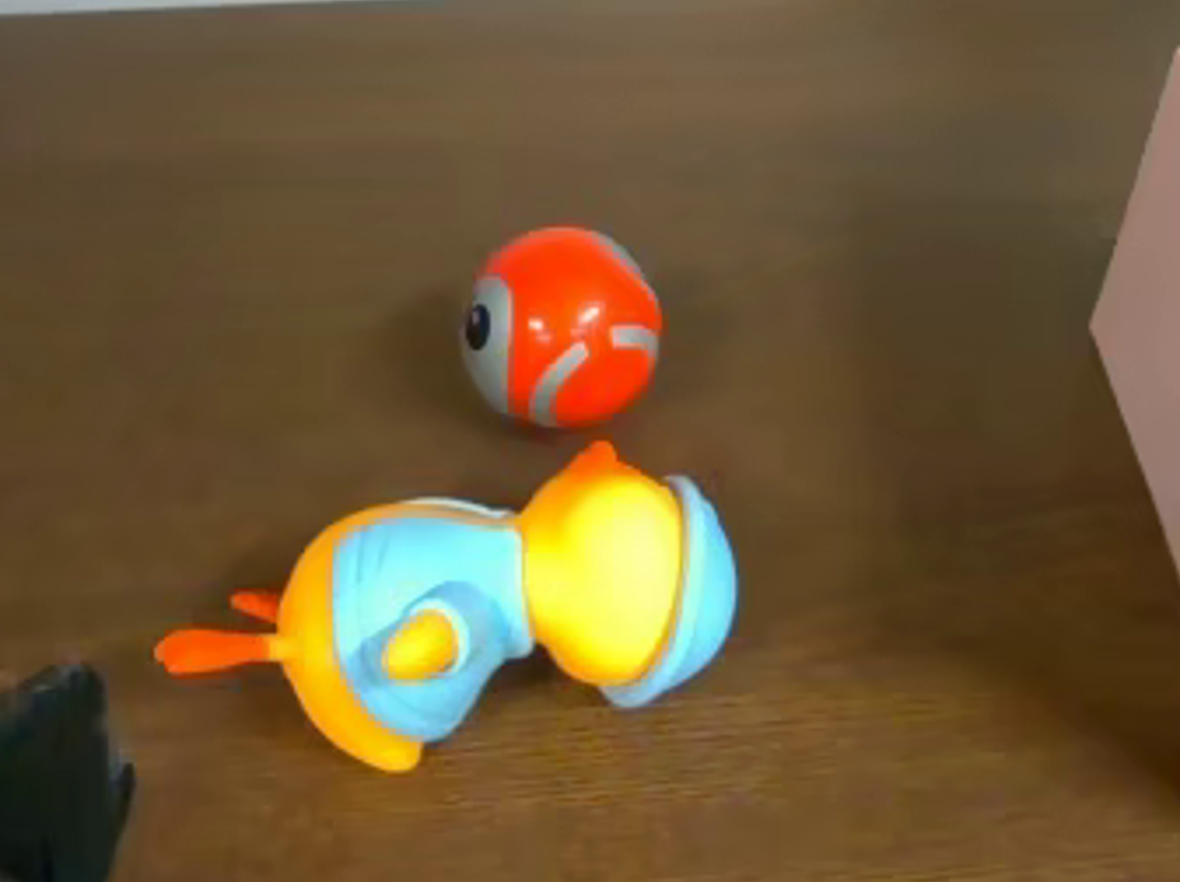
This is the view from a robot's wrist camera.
Quick one: is the red ball under 10cm wide?
Answer: Yes.
Camera distance of the red ball in centimetres? Round it.
Answer: Depth: 31cm.
